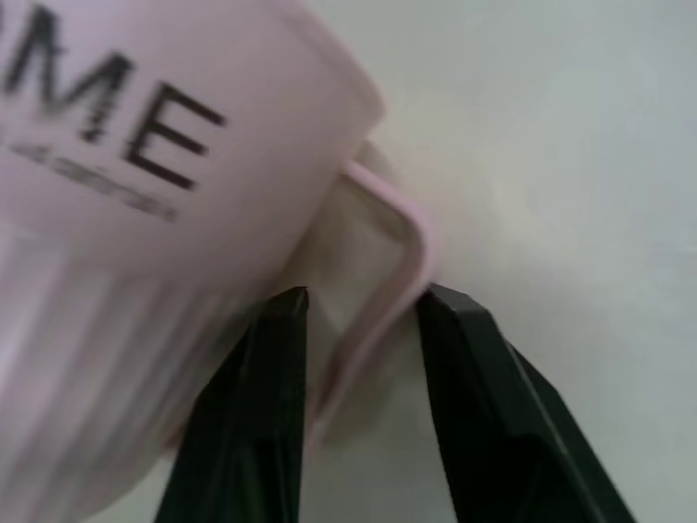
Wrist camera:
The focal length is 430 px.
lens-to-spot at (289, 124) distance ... 69 millimeters
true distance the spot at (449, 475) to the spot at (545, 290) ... 45 millimeters
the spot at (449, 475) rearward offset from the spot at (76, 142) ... 21 millimeters
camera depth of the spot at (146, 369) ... 73 millimeters
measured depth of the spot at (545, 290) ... 95 millimeters
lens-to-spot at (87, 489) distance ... 80 millimeters
